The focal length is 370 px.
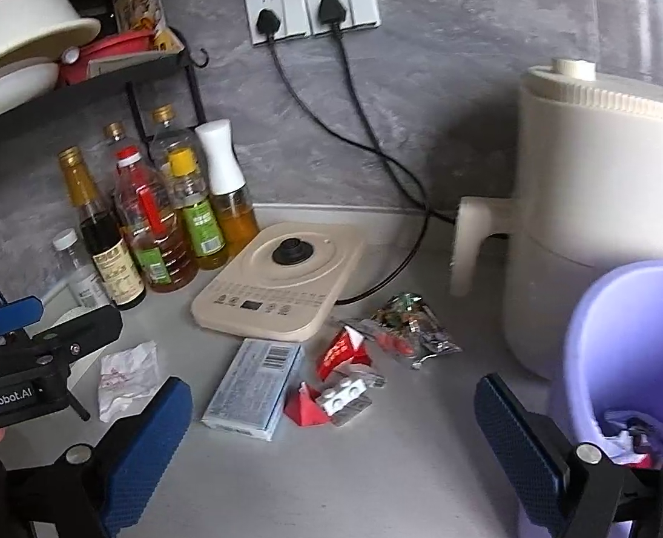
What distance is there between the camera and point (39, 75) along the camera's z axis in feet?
0.835

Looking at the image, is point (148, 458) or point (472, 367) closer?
point (148, 458)

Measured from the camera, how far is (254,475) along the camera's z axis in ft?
0.886

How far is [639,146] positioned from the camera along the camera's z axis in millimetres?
157

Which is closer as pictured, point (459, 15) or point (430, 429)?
point (430, 429)

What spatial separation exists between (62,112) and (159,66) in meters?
0.188

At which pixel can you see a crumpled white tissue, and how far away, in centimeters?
(125, 377), 36.6 centimeters

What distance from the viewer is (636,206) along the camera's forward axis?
0.577 ft

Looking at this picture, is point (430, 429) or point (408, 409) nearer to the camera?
point (430, 429)

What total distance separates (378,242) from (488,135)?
0.220m

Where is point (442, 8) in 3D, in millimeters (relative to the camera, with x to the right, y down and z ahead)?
(127, -297, 334)

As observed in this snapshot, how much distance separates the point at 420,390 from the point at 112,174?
580 mm

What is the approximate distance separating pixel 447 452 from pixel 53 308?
572 millimetres

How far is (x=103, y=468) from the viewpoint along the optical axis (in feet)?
0.210

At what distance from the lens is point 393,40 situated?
379 millimetres

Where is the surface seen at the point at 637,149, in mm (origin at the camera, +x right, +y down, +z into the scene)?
(184, -72, 158)

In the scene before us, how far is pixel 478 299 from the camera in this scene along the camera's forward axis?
0.406 meters

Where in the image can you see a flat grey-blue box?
(253, 389)

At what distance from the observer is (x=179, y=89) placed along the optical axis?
0.513 meters

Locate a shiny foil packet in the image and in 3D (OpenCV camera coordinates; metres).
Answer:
(409,324), at (0.070, 0.050, 0.329)
